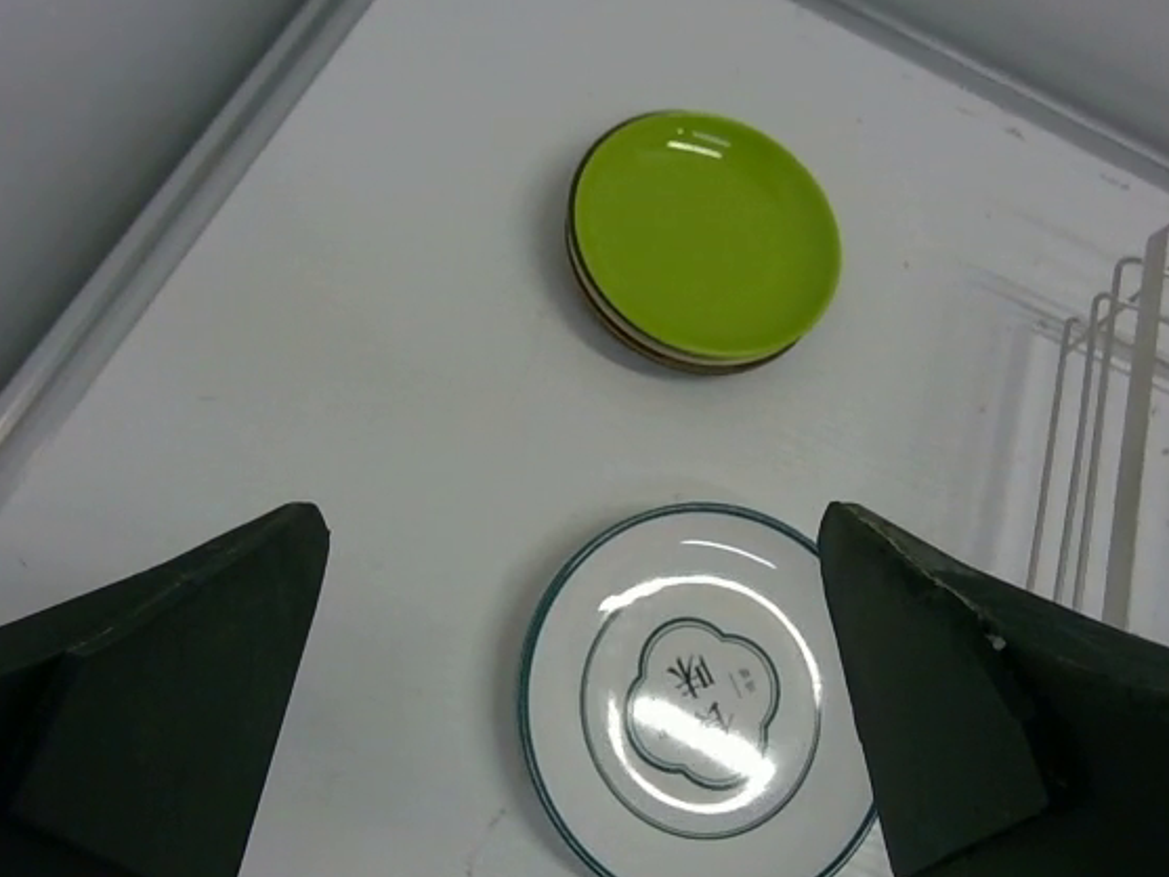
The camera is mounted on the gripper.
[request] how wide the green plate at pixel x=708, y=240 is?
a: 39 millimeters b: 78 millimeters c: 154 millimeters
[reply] c
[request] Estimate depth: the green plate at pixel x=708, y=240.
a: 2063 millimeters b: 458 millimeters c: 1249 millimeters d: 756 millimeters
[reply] b
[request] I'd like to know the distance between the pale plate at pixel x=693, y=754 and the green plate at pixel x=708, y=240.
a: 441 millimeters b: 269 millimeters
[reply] b
